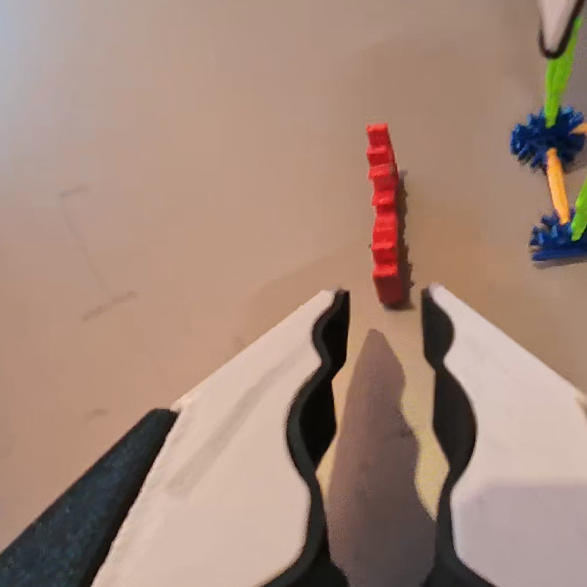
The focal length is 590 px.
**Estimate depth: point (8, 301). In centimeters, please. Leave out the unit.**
21.9

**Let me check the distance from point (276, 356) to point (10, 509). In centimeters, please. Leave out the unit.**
12.8

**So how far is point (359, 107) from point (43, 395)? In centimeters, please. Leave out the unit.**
14.0

